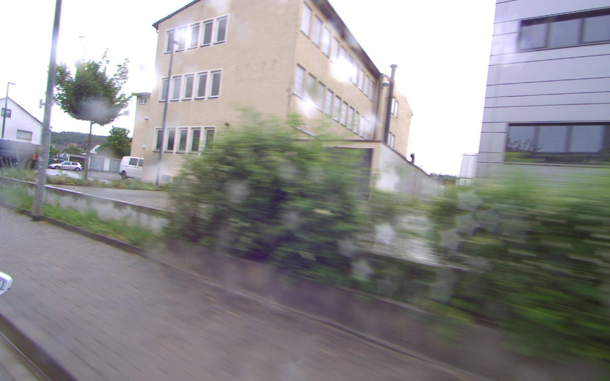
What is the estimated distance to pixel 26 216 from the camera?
303 inches

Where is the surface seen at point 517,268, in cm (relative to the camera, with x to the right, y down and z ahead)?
(168, 53, 249)

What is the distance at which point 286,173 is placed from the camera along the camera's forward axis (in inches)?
141

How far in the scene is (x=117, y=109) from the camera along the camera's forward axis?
1261 cm

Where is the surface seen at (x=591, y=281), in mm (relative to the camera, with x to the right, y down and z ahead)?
(2057, 574, 2261)

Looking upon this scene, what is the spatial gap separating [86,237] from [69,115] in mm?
8493

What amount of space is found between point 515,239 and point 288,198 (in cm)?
225

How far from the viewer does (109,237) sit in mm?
5867

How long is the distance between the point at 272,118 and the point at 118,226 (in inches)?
157

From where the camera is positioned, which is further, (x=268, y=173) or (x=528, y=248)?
(x=268, y=173)

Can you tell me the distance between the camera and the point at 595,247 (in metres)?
2.25

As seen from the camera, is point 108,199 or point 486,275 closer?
point 486,275

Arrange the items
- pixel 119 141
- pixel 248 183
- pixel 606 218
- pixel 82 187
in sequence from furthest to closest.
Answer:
pixel 119 141, pixel 82 187, pixel 248 183, pixel 606 218

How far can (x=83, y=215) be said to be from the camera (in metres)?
7.24

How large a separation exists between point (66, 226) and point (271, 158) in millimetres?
5468

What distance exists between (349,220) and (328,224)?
327mm

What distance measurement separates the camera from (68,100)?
11.4 meters

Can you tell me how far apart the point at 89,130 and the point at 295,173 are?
12011mm

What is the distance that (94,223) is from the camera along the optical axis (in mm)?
6817

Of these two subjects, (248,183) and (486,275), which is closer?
(486,275)

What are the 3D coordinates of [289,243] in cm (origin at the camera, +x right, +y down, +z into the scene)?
(-20, 51, 368)

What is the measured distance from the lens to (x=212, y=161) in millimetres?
4309

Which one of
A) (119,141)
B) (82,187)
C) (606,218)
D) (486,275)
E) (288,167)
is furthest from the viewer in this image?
(119,141)
